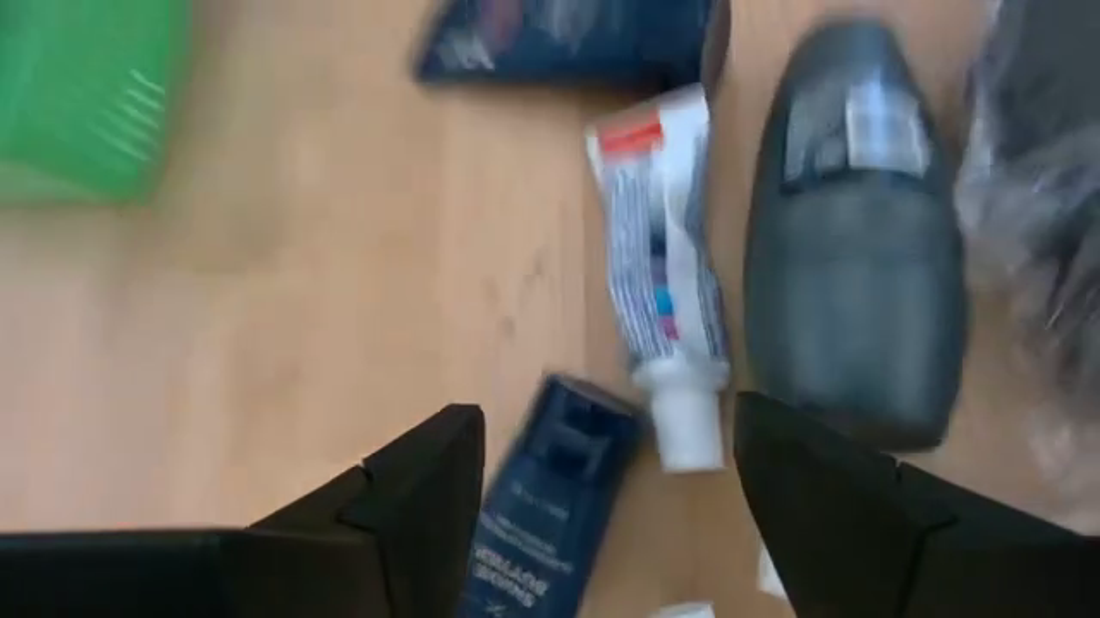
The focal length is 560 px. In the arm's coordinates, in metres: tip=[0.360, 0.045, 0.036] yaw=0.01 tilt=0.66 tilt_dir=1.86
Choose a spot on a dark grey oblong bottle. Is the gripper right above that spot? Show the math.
Dark grey oblong bottle: pixel (853, 258)
Going straight down, the gripper lands at: (621, 425)
Error right in the picture: about 0.049 m
Error up in the picture: about 0.029 m
Picture right, in the arm's axes = (cos(yaw), sin(yaw)) = (cos(0.01), sin(0.01)) = (1.000, 0.010)
Picture up, in the arm's axes = (-sin(yaw), cos(yaw)) = (-0.010, 1.000)
Move = error right * picture right + error up * picture up = 0.049 * (1.000, 0.010) + 0.029 * (-0.010, 1.000) = (0.049, 0.029) m
Target = tip + move = (0.360, 0.045) + (0.049, 0.029) = (0.409, 0.074) m
Distance to move = sqrt(0.049^2 + 0.029^2) = 0.057 m
Lined up (within 0.02 m)? 0.057 >= 0.02, so no
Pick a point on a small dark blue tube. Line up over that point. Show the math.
Small dark blue tube: pixel (550, 498)
Going straight down, the gripper lands at: (621, 425)
Error right in the picture: about -0.017 m
Error up in the picture: about -0.017 m
Picture right, in the arm's axes = (cos(yaw), sin(yaw)) = (cos(0.01), sin(0.01)) = (1.000, 0.010)
Picture up, in the arm's axes = (-sin(yaw), cos(yaw)) = (-0.010, 1.000)
Move = error right * picture right + error up * picture up = -0.017 * (1.000, 0.010) + (-0.017) * (-0.010, 1.000) = (-0.017, -0.017) m
Target = tip + move = (0.360, 0.045) + (-0.017, -0.017) = (0.343, 0.028) m
Distance to move = sqrt((-0.017)^2 + (-0.017)^2) = 0.024 m
Lined up already (within 0.02 m)? 0.024 >= 0.02, so no
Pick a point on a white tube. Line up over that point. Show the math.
White tube: pixel (662, 273)
Going straight down, the gripper lands at: (621, 425)
Error right in the picture: about 0.012 m
Error up in the picture: about 0.033 m
Picture right, in the arm's axes = (cos(yaw), sin(yaw)) = (cos(0.01), sin(0.01)) = (1.000, 0.010)
Picture up, in the arm's axes = (-sin(yaw), cos(yaw)) = (-0.010, 1.000)
Move = error right * picture right + error up * picture up = 0.012 * (1.000, 0.010) + 0.033 * (-0.010, 1.000) = (0.012, 0.033) m
Target = tip + move = (0.360, 0.045) + (0.012, 0.033) = (0.372, 0.078) m
Distance to move = sqrt(0.012^2 + 0.033^2) = 0.035 m
Lined up already (within 0.02 m)? 0.035 >= 0.02, so no
